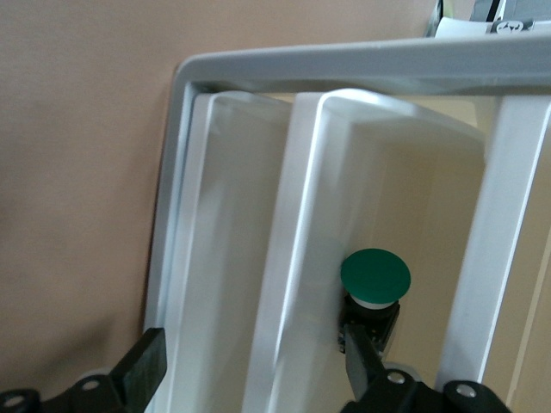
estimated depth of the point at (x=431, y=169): 8.9 in
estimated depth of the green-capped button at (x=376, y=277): 7.3 in
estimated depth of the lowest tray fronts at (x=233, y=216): 7.7 in
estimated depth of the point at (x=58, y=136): 5.3 in
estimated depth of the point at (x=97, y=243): 6.2 in
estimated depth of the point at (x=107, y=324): 6.8 in
